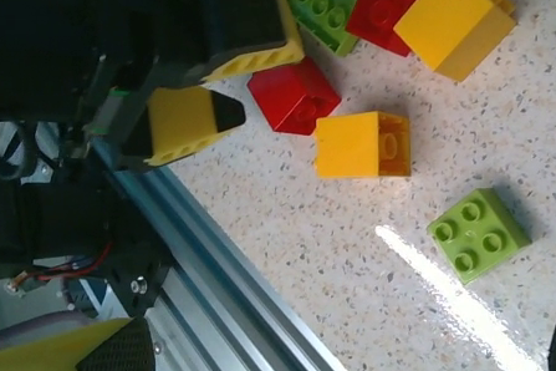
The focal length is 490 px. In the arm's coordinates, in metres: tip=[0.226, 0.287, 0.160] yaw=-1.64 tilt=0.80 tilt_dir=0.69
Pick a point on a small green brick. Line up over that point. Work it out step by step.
Small green brick: pixel (475, 233)
Spot straight below the gripper: (548, 260)
Gap right in the image ≈ -0.026 m
Gap up in the image ≈ 0.012 m
Image right, in the arm's axes = (cos(yaw), sin(yaw)) = (cos(-1.64), sin(-1.64)) = (-0.069, -0.998)
Image up, in the arm's axes = (-sin(yaw), cos(yaw)) = (0.998, -0.069)
Move = gap right × image right + gap up × image up = -0.026 × (-0.069, -0.998) + 0.012 × (0.998, -0.069) = (0.014, 0.025) m
Goal = tip + move = (0.226, 0.287) + (0.014, 0.025) = (0.240, 0.312) m
Distance to move = √(0.014² + 0.025²) = 0.029 m
Already lined up (within 0.02 m)? 0.029 ≥ 0.02, so no
